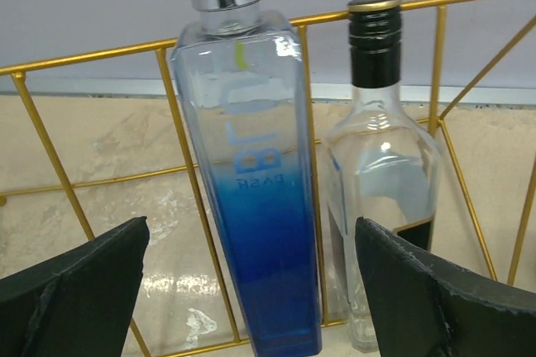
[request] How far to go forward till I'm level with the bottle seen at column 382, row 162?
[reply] The bottle seen at column 382, row 162 is 0.062 metres ahead.
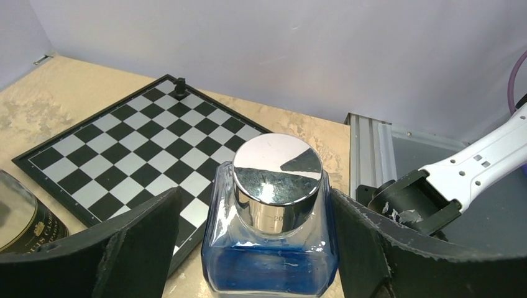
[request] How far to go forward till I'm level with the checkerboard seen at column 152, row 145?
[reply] The checkerboard seen at column 152, row 145 is 0.234 metres ahead.
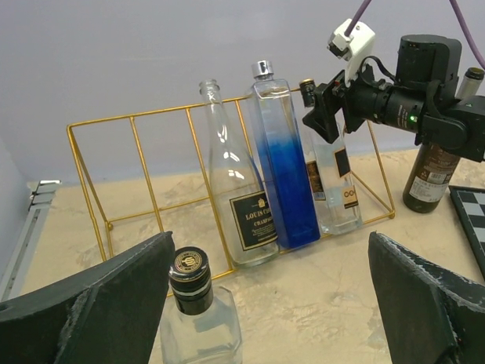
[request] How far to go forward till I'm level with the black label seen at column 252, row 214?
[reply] The black label seen at column 252, row 214 is 0.224 metres ahead.
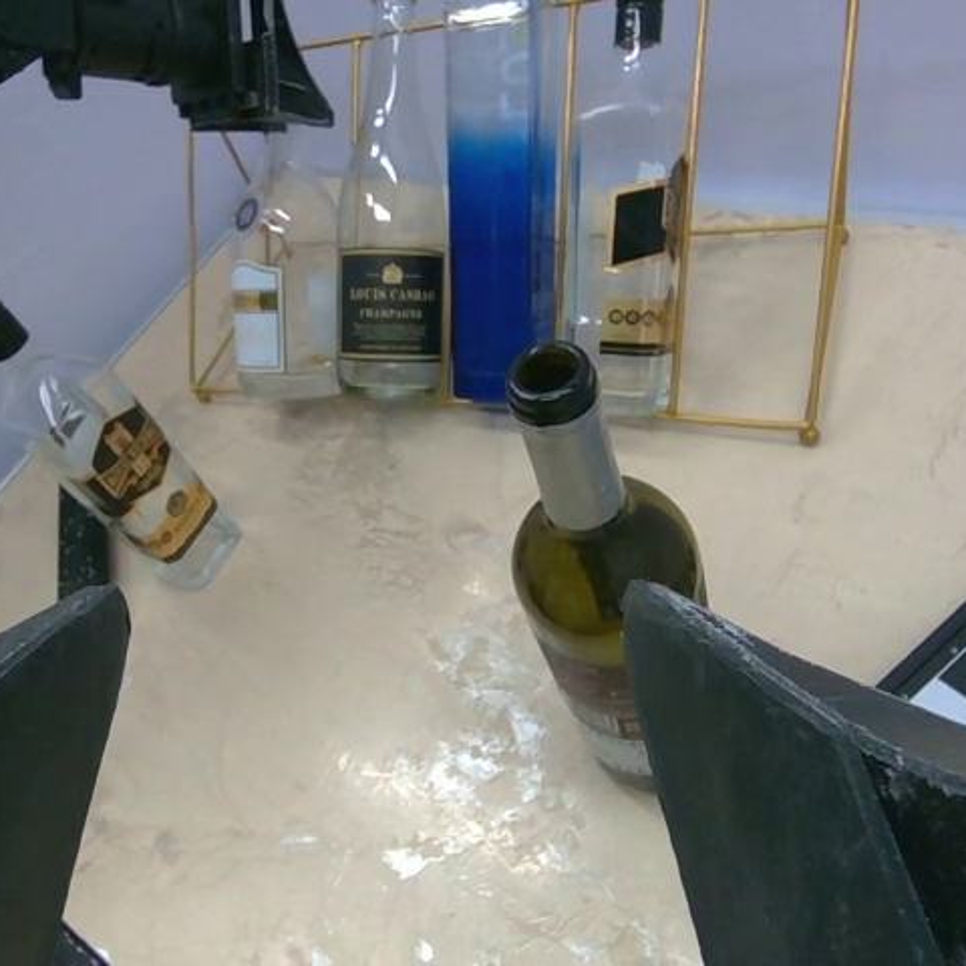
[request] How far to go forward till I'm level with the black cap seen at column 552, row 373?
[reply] The black cap seen at column 552, row 373 is 0.136 metres ahead.
